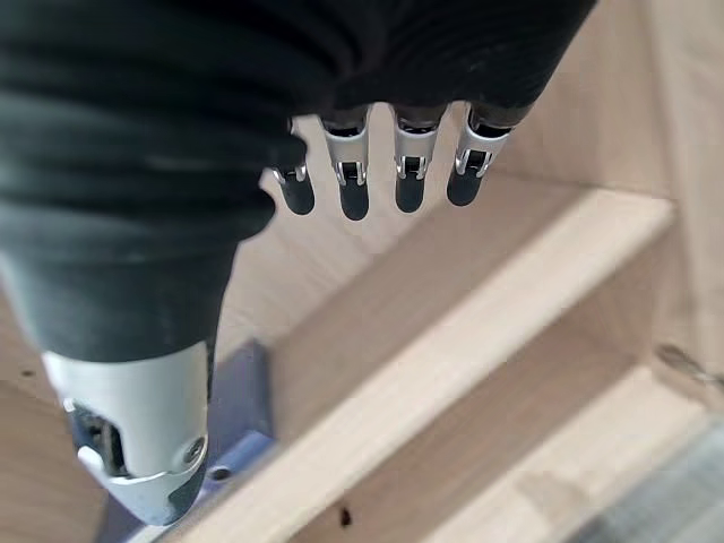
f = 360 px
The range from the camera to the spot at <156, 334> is 7 cm.
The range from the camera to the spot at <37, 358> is 52 cm.
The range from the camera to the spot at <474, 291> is 40 cm.
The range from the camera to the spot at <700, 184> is 30 cm.
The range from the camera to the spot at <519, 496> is 58 cm.
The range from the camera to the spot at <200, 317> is 7 cm.
